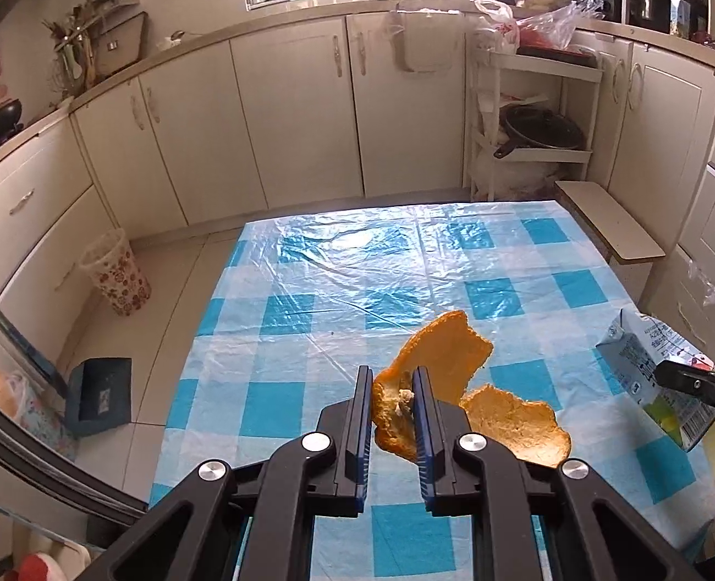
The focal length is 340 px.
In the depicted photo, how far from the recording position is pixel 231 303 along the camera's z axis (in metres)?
0.373

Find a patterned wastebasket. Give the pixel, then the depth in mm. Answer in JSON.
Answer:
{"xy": [115, 280], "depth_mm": 932}

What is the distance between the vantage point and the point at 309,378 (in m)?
0.294

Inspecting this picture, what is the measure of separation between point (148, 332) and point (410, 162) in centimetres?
105.2

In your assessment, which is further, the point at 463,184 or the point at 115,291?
the point at 463,184

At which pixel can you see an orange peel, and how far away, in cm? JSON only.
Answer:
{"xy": [445, 357], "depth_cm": 12.6}

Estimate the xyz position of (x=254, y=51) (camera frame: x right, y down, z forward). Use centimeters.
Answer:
(-33.7, -73.1, 82.4)

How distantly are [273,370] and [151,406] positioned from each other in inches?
27.94

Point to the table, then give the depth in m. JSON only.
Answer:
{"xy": [302, 319], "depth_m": 0.345}

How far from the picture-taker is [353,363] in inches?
11.76

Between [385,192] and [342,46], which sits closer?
[342,46]

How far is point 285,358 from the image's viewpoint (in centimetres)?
31.2

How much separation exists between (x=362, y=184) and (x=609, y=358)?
3.462 feet

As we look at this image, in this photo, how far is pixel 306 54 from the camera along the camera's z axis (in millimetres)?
843

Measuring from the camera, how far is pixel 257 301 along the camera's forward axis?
37.2 centimetres

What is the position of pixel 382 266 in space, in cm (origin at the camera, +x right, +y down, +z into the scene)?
(2.9, -2.8, 38.9)

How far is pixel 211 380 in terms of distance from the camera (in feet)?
0.982

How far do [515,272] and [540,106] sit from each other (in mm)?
899

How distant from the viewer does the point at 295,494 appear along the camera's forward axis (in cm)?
5.9

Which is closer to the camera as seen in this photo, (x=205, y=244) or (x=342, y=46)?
(x=342, y=46)
